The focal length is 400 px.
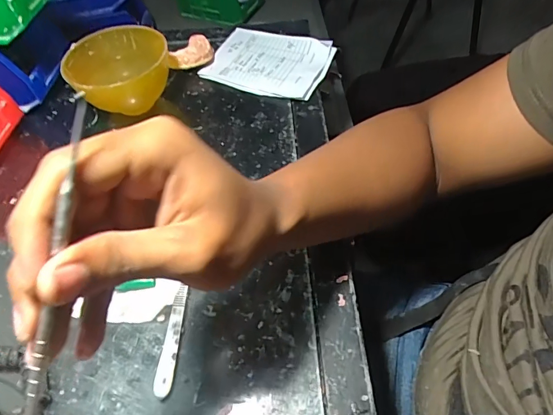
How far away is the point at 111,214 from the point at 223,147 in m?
0.25

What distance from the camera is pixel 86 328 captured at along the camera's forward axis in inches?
7.28

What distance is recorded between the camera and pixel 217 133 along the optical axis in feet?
1.45

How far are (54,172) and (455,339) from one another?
365mm

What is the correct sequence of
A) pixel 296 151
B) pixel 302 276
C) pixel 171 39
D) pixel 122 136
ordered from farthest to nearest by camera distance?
pixel 171 39, pixel 296 151, pixel 302 276, pixel 122 136

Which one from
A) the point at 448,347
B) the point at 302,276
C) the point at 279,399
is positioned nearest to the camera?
the point at 279,399

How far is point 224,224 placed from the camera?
18.5cm

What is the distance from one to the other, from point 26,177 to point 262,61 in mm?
299

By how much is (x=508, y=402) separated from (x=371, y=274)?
492mm

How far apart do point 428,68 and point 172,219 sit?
830mm

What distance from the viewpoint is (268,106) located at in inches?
18.13

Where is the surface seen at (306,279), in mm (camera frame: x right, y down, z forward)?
(25, 60, 332)

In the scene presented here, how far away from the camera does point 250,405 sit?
0.910 feet

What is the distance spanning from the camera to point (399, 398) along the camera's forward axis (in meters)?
0.41

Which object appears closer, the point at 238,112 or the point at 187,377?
the point at 187,377

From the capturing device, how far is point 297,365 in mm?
294

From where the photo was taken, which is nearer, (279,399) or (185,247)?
(185,247)

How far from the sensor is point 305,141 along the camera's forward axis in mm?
433

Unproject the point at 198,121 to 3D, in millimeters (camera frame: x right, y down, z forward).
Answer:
(-88, -97, 455)

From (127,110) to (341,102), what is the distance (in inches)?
15.37

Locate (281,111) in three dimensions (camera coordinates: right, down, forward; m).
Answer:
(0.005, -0.109, 0.455)

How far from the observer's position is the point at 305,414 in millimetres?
273
